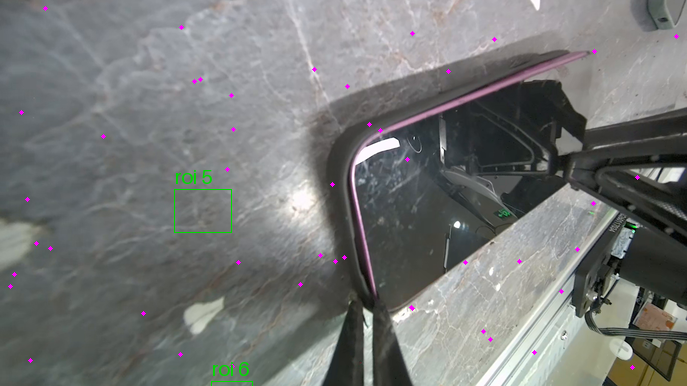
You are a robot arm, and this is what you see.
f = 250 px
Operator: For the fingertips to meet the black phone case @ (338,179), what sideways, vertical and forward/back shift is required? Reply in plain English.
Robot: Along the gripper's own axes, the black phone case @ (338,179) is offset from the fingertips by 0 inches to the left, 2 inches up and 0 inches forward.
